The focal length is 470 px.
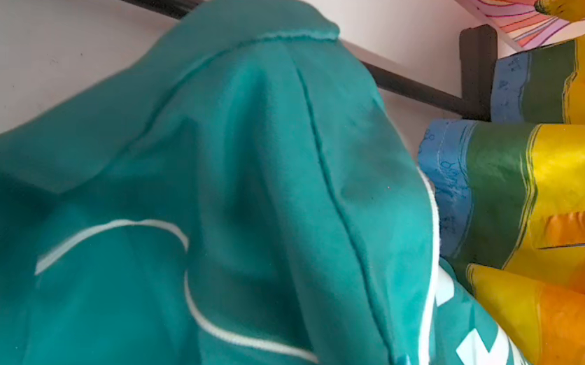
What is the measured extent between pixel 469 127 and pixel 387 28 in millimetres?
201

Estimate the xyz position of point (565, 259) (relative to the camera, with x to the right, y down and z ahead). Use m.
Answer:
(0.212, 0.056, 0.336)

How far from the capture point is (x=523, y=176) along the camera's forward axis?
0.34 m

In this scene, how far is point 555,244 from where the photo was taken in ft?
1.13

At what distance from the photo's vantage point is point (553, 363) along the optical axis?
310 millimetres

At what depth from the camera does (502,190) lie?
14.42 inches

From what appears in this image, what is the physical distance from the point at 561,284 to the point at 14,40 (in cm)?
40.3

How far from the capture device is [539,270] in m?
0.35

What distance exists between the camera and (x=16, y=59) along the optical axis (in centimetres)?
31.7

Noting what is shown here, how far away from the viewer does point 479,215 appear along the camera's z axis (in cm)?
40.2

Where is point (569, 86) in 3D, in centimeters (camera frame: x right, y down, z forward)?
(29.0, -9.5, 44.8)

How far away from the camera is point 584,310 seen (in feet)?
0.98

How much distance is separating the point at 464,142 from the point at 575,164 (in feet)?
0.28

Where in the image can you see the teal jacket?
(145, 222)
